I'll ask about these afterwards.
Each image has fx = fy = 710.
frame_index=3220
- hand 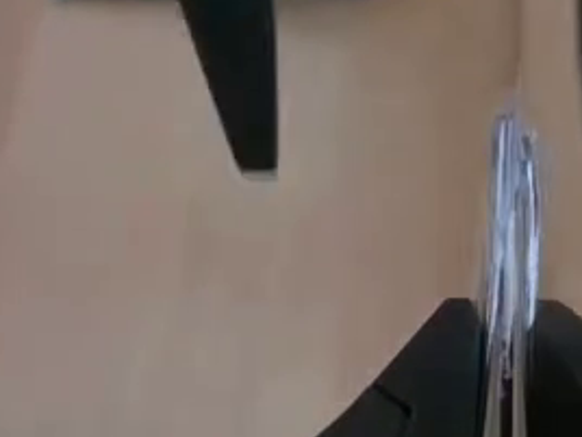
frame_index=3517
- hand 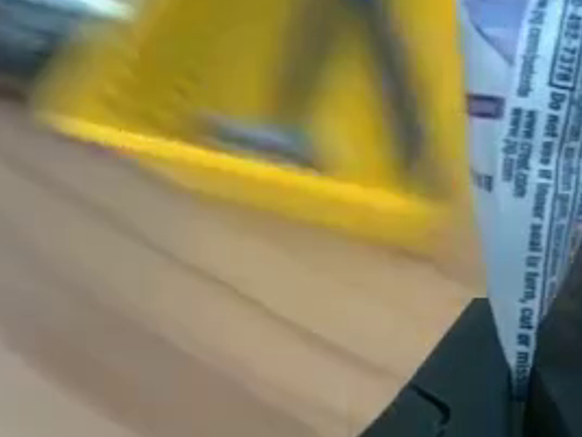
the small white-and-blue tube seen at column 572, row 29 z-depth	0.077 metres
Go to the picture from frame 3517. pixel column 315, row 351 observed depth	0.222 metres
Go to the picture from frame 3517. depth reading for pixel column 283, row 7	0.267 metres
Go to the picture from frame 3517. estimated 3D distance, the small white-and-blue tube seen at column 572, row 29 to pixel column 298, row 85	0.187 metres
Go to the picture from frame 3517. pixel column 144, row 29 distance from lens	0.223 metres
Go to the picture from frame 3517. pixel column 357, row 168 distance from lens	0.244 metres
